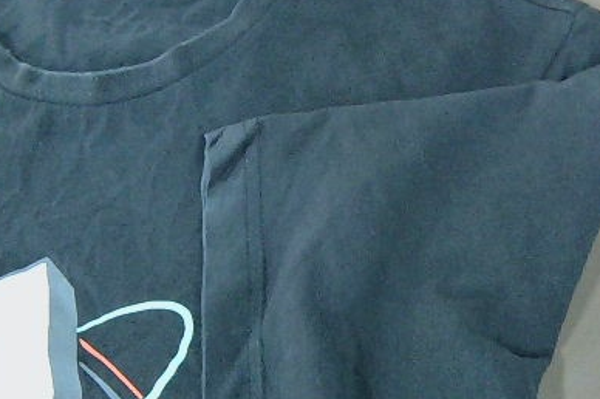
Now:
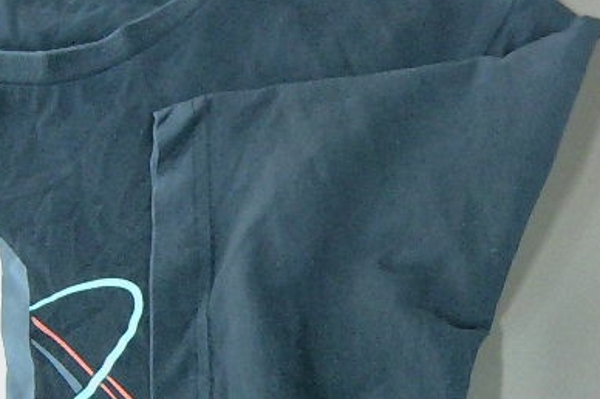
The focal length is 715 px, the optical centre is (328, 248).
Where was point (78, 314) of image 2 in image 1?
[126, 337]
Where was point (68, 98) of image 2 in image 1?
[117, 119]
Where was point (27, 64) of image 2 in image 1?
[75, 84]
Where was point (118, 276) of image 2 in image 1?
[168, 298]
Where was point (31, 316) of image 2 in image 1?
[79, 338]
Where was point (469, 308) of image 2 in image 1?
[531, 336]
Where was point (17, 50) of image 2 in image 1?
[65, 70]
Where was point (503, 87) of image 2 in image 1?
[564, 112]
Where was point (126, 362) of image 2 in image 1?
[176, 387]
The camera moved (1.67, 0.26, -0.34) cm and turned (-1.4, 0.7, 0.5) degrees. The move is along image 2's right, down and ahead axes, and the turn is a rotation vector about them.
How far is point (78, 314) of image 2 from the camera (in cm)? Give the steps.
Same point in image 1: (126, 337)
Lens distortion: small
Without the rotation = (126, 337) rotated by (1.4, -0.7, -0.5) degrees = (118, 321)
Shift in x = 118 - 78 = 40 px
Pixels from centre = 118 - 328 = -210 px
Depth = (focal length * move right - pixels from centre * move ahead) / shift = (715 * 1.67 - (-210) * (-0.34)) / 40 = (1194.05 - 71.4) / 40 = 1122.65 / 40 = 28.1 cm
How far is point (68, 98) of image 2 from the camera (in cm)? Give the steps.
Same point in image 1: (117, 119)
Lens distortion: small
Without the rotation = (117, 119) rotated by (1.4, -0.7, -0.5) degrees = (105, 102)
Shift in x = 105 - 68 = 37 px
Pixels from centre = 105 - 328 = -223 px
Depth = (focal length * move right - pixels from centre * move ahead) / shift = (715 * 1.67 - (-223) * (-0.34)) / 37 = (1194.05 - 75.82) / 37 = 1118.23 / 37 = 30.2 cm
